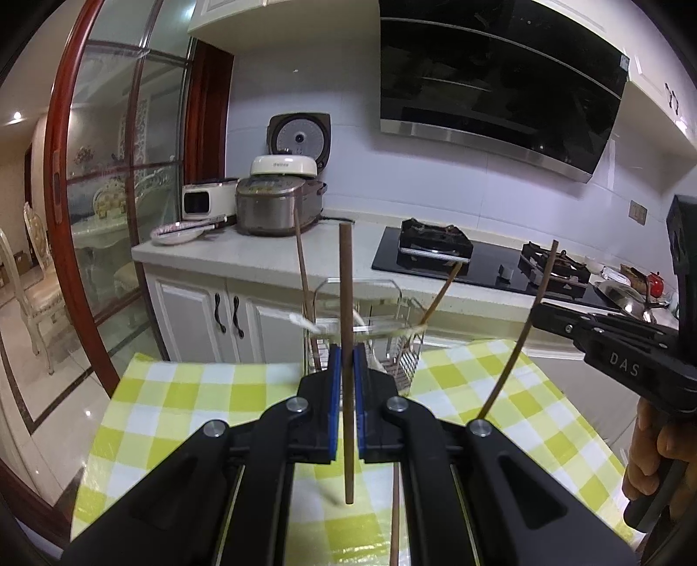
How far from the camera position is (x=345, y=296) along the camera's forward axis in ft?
0.38

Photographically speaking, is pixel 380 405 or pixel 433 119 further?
pixel 433 119

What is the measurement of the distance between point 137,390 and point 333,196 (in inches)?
38.42

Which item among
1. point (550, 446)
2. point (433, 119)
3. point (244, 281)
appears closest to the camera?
point (550, 446)

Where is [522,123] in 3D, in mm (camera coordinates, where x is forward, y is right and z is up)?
(654, 604, 562)

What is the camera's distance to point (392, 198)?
3.382 ft

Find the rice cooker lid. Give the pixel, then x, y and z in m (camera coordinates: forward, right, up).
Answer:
(283, 166), at (0.728, -0.190, 0.358)

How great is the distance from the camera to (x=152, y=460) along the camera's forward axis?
8.82 inches

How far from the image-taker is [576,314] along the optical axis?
13.2cm

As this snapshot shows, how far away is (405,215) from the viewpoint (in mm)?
1049

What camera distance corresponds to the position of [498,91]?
595mm

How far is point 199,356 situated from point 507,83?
139.4 cm

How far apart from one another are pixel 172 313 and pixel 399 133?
3.332 feet

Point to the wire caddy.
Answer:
(392,339)

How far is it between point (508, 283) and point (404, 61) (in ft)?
2.41

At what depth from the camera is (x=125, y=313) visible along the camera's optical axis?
80.2 centimetres

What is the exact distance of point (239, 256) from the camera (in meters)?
0.64

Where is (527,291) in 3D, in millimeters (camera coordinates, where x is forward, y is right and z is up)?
(555, 443, -11)

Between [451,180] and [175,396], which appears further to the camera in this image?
[451,180]
